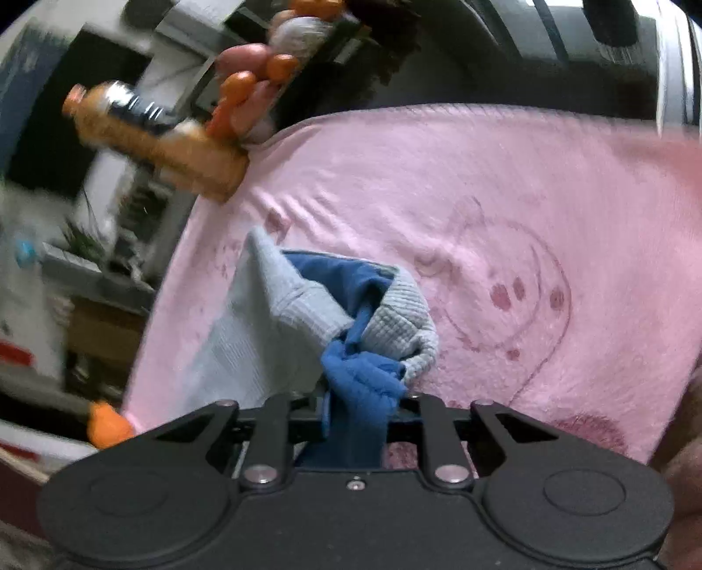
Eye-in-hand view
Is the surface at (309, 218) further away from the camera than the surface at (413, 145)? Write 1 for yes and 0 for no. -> 1
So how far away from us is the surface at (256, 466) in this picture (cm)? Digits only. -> 5.7
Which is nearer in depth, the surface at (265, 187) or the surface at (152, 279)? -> surface at (265, 187)
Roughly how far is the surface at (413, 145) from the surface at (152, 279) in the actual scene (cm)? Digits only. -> 238.0
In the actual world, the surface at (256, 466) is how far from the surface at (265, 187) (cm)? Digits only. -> 31.7
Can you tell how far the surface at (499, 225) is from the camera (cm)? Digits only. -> 13.8
